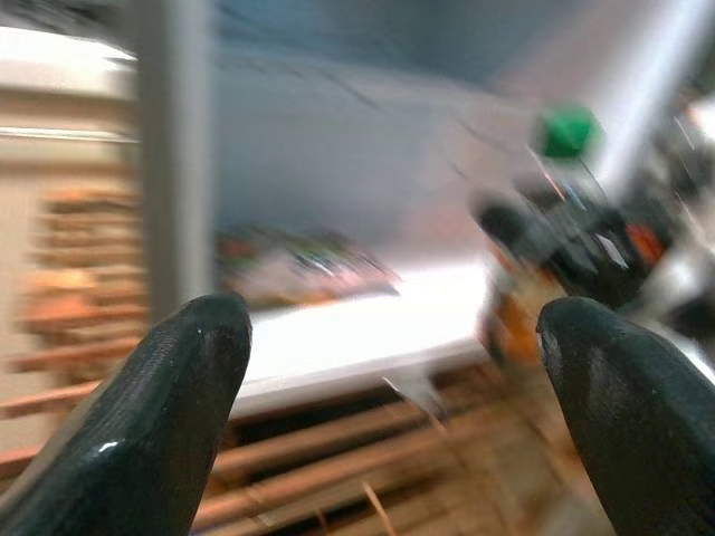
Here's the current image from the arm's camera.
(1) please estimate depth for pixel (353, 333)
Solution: 37.3 cm
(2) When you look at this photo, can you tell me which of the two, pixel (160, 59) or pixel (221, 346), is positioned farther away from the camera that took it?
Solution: Pixel (160, 59)
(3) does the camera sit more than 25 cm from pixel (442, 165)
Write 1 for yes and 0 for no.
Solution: 1
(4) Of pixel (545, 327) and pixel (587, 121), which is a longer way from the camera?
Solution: Pixel (587, 121)
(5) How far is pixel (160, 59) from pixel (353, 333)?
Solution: 24.6 cm
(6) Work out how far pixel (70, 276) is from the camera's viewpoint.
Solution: 43.6 cm
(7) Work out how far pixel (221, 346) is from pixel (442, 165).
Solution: 46.3 cm
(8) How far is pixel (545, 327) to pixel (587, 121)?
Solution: 15.6 cm
